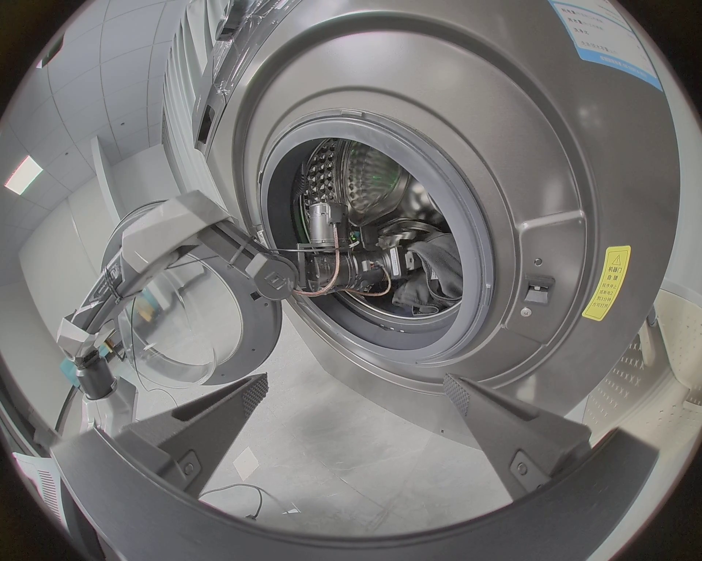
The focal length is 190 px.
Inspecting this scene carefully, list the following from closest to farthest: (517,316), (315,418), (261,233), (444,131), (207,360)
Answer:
(444,131)
(517,316)
(261,233)
(207,360)
(315,418)

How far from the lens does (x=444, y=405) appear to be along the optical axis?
25.3 cm

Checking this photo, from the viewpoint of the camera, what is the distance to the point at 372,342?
306mm

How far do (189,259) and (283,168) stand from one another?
0.821ft

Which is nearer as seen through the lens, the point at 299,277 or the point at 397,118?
the point at 397,118

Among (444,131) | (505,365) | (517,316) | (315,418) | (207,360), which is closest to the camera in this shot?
(444,131)

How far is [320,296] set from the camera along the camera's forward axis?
363mm

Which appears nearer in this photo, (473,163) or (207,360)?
(473,163)

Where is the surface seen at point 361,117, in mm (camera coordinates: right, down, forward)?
(7, -111, 105)

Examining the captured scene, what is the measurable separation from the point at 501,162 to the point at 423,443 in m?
0.56

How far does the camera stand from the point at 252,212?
0.30 meters

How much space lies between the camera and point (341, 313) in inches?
14.18

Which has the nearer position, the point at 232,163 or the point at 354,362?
the point at 232,163

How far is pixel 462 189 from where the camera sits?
0.10m

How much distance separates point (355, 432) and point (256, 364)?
1.078ft

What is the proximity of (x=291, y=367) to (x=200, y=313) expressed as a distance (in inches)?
19.39

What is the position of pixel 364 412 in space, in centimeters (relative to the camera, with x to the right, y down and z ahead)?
(3.9, 38.8, 48.3)

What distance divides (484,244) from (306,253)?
0.671ft

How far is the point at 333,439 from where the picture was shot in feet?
1.42

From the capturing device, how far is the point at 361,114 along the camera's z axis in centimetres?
10.3

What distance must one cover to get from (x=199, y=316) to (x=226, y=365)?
0.459ft

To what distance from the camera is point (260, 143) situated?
186 millimetres

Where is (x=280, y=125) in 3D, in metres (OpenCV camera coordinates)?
(-0.072, -0.158, 0.153)
